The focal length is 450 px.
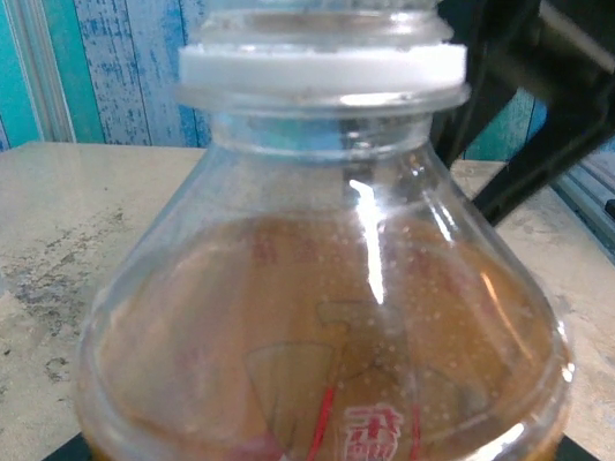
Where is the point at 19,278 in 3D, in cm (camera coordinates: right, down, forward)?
(-21.2, 3.5, 33.1)

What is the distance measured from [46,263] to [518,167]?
348 mm

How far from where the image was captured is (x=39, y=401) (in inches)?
8.82

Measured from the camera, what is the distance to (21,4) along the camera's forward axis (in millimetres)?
645

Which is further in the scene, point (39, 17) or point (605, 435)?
point (39, 17)

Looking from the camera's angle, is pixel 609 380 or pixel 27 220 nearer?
pixel 609 380

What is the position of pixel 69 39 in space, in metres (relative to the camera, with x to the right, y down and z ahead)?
(-0.354, -0.284, 0.679)

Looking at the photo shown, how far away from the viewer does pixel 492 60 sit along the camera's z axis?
101 millimetres

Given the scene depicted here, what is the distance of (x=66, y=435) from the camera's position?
0.673ft

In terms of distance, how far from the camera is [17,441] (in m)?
0.202

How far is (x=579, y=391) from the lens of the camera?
22.6cm

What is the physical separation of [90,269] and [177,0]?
448 mm

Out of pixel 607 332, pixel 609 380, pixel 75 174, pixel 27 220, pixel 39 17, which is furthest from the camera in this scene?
pixel 39 17

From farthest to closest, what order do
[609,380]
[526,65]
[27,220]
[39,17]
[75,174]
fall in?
[39,17] > [75,174] > [27,220] > [609,380] > [526,65]

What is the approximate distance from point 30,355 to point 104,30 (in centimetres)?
56.6

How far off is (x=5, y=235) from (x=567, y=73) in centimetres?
43.7

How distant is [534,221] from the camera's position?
1.363 ft

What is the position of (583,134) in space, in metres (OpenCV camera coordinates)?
(0.071, -0.025, 0.115)

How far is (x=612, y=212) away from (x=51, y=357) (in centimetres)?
48.1

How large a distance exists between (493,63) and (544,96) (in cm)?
2.1

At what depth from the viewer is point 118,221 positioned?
41.9 cm

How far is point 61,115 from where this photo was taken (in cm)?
71.5

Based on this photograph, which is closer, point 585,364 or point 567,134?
point 567,134
